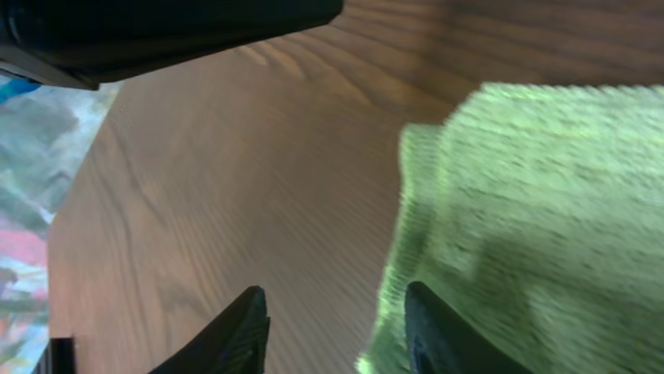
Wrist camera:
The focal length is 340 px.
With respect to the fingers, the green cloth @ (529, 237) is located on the right.
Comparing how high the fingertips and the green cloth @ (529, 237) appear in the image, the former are lower.
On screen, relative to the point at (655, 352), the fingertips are higher.
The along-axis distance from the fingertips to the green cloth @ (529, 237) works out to 0.5 cm.
